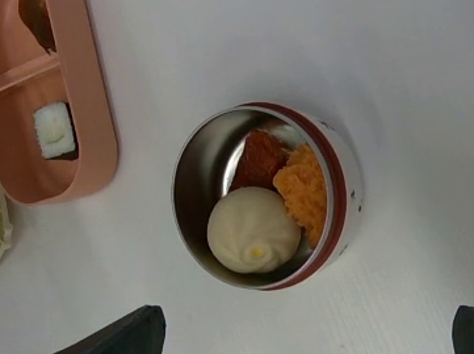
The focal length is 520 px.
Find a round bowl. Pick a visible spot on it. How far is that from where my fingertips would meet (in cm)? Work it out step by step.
Where the fingertips would meet: pixel (306, 317), depth ≈ 14.9 cm
Round bowl: pixel (206, 165), depth ≈ 33.5 cm
Forward = object depth − fingertip depth = 33.5 − 14.9 = 18.6 cm
Right of the fingertips ≈ -6.7 cm
Down from the fingertips ≈ -7.5 cm
Total distance = √(forward² + right² + down²) = √(18.6² + (-6.7)² + (-7.5)²) = 21.1 cm
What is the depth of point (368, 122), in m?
0.325
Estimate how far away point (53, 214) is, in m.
0.452
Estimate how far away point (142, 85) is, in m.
0.392
